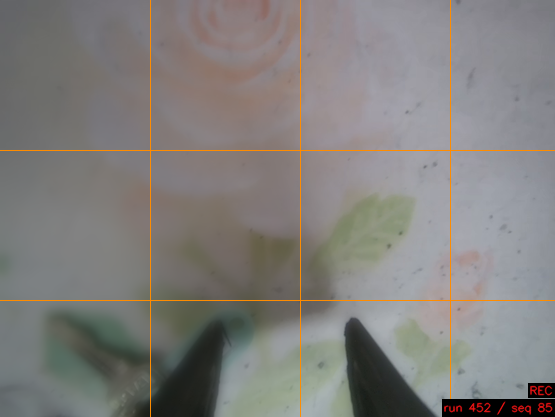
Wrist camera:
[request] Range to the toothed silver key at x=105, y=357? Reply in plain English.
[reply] 9.5 cm, roughly.
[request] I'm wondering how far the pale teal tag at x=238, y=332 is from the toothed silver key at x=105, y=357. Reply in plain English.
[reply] ~5.1 cm
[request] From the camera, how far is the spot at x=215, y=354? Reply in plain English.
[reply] Close to 8.8 cm.
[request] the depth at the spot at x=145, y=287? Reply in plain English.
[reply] Approximately 9.2 cm.
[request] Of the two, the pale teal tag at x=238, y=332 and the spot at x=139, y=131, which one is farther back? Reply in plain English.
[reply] The farther one is the pale teal tag at x=238, y=332.
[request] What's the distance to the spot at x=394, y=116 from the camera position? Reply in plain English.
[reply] About 9.3 cm from the camera.
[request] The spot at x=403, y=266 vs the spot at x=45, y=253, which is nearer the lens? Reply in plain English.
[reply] The spot at x=45, y=253 is closer.
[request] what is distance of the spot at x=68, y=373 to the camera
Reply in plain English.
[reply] Around 9.4 cm.
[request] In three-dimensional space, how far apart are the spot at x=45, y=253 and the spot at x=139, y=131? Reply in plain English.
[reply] roughly 5.1 cm
